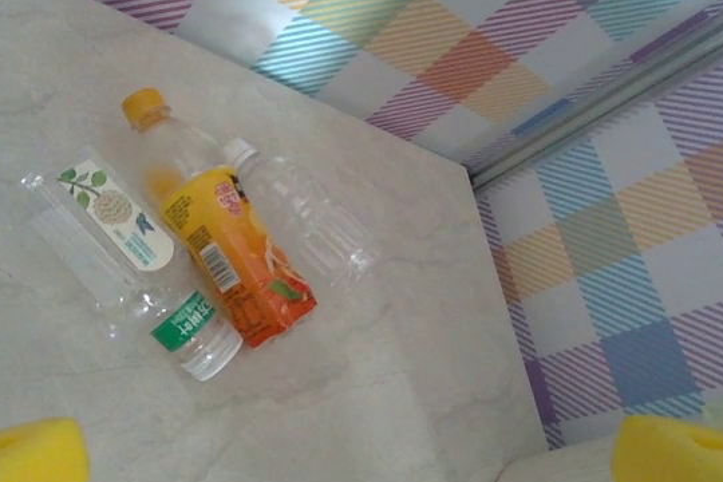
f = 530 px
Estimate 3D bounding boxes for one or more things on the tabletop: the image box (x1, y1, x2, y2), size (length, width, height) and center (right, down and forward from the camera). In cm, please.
1. clear plastic container: [23, 147, 242, 382], [15.5, 4.6, 5.9], [-14.4, 2.4, 32.6] cm

